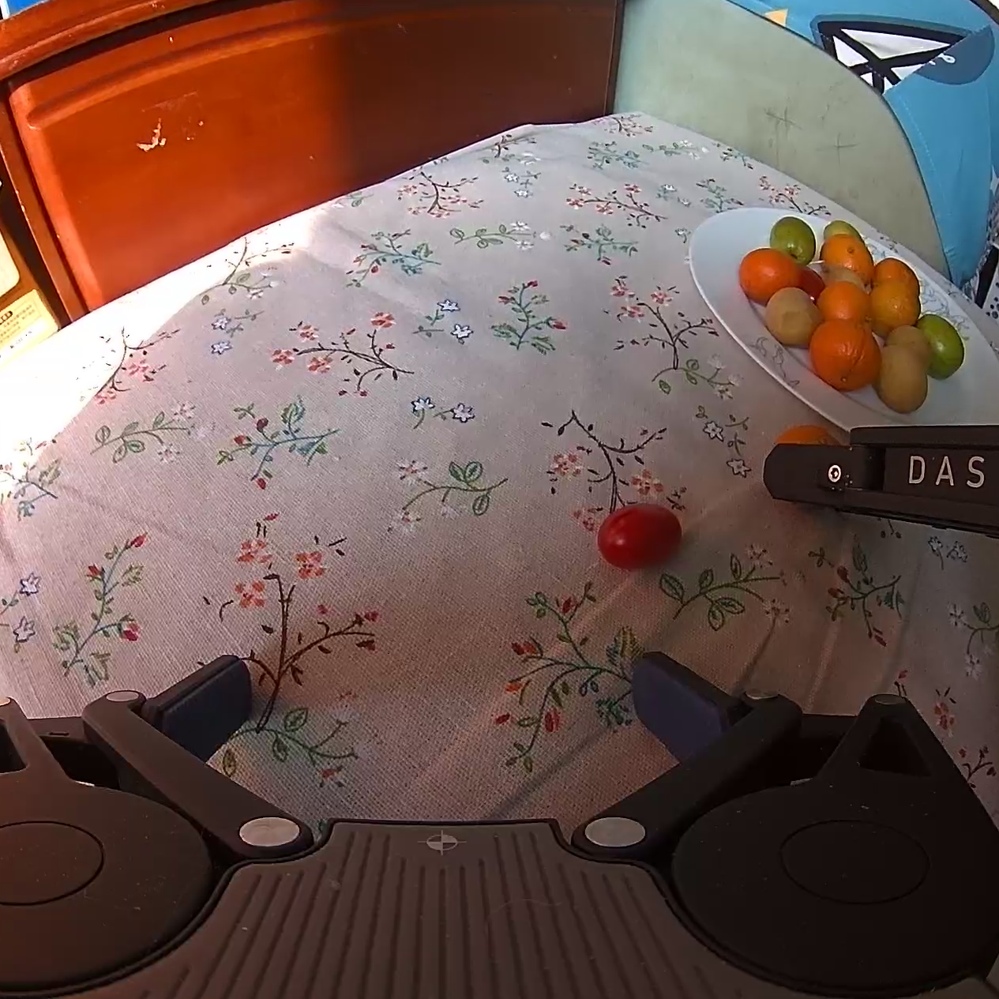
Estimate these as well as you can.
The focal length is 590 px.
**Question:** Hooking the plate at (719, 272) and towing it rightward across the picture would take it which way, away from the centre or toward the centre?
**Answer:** away from the centre

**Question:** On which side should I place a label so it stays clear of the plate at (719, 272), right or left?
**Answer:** left

